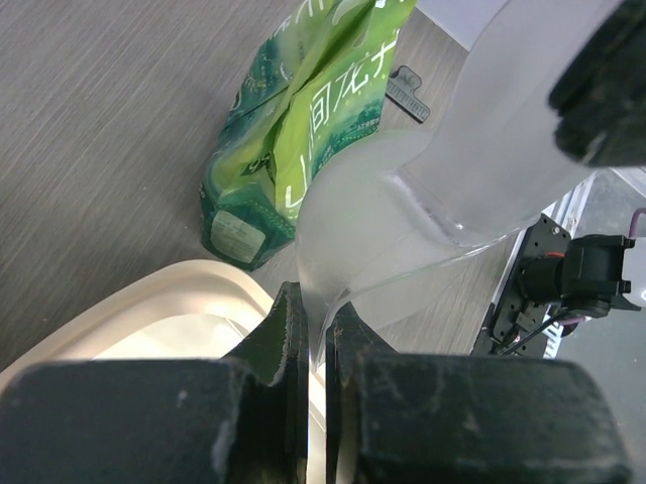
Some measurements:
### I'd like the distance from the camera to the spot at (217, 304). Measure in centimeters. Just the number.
27.4

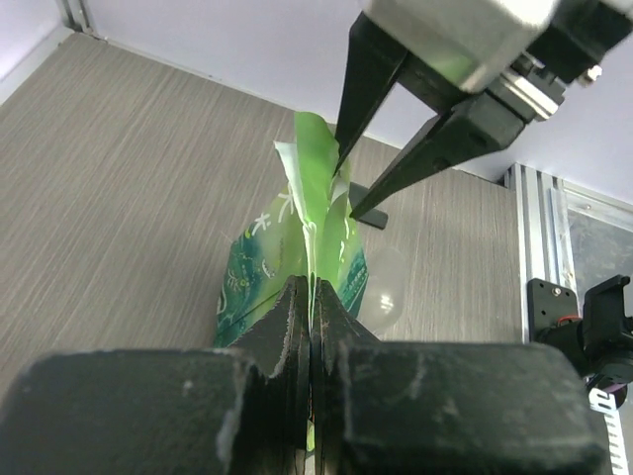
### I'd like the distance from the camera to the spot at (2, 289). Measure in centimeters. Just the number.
37.3

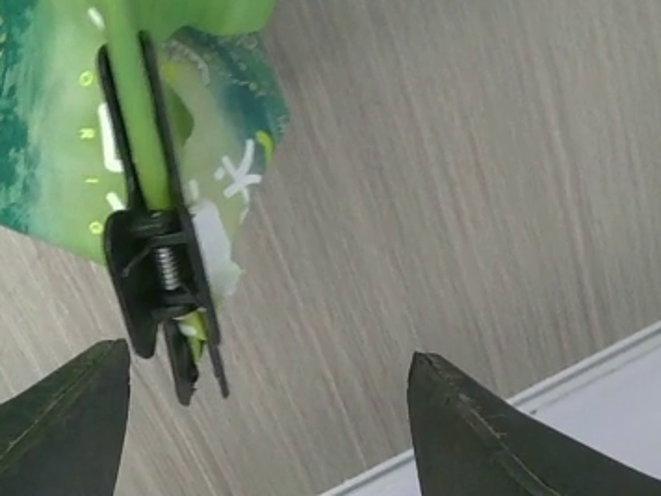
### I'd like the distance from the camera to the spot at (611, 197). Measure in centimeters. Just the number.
45.6

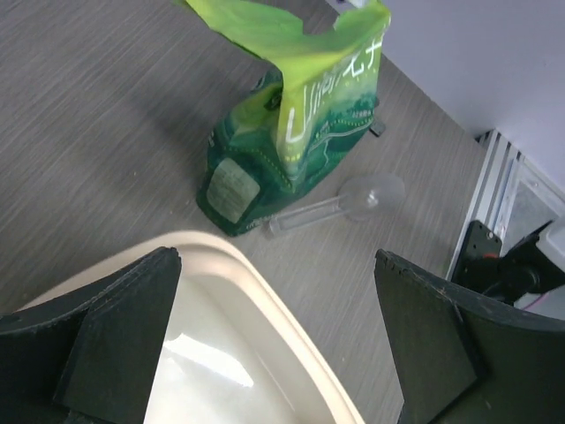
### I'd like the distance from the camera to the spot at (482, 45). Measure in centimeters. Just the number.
55.7

